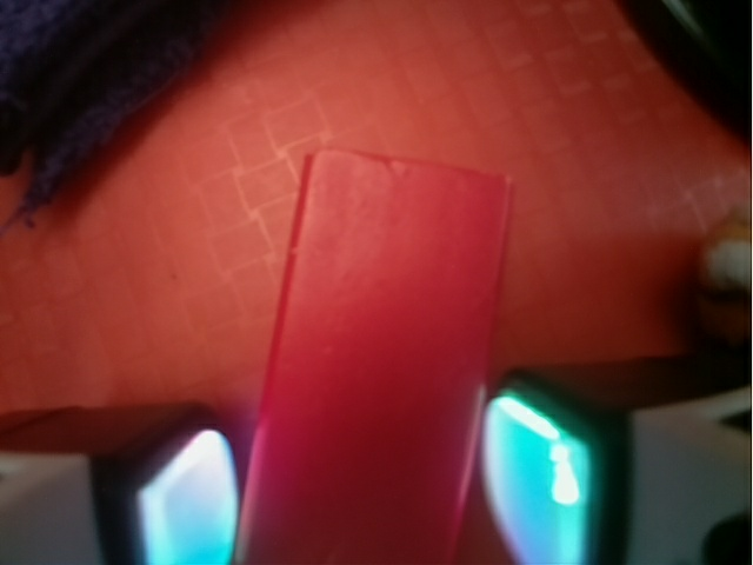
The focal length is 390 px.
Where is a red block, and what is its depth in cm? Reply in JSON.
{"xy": [378, 364], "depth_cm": 5.1}
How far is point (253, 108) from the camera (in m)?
0.07
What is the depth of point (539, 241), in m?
0.07
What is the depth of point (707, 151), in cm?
6.4
